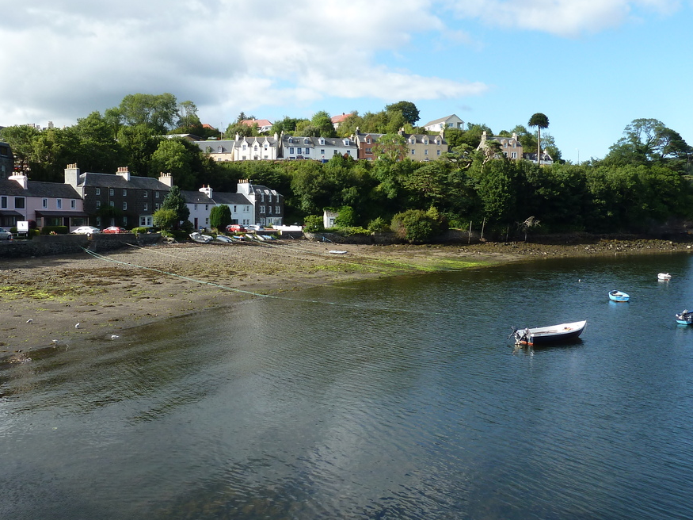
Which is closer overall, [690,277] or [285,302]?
[285,302]

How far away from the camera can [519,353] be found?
29.6m

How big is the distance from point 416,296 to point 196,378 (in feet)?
82.6

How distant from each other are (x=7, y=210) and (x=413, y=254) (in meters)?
50.1

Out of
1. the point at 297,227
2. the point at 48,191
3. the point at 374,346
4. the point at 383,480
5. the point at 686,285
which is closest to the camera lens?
the point at 383,480

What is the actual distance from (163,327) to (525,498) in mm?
22617

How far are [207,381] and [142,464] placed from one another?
23.7ft

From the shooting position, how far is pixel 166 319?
33685mm

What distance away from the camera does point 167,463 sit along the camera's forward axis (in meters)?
16.5

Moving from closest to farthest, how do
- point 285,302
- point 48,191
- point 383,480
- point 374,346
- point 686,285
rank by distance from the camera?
point 383,480 → point 374,346 → point 285,302 → point 686,285 → point 48,191

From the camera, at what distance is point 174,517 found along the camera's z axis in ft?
46.0

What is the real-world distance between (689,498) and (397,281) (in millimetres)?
37960

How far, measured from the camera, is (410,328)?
112ft

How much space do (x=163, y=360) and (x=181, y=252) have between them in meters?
35.1

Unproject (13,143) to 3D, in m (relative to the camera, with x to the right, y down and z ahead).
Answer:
(-47.69, -16.62, 76.17)

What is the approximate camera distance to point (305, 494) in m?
15.3

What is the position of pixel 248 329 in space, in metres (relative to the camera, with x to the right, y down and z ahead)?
(-5.86, 4.12, 32.51)

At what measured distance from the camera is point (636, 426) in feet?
67.6

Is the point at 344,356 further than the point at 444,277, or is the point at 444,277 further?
the point at 444,277

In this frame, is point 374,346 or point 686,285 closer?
point 374,346

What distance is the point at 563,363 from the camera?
28236 millimetres

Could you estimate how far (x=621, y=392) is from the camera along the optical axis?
24070 millimetres

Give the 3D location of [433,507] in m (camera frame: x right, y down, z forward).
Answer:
(2.31, 6.59, 14.89)
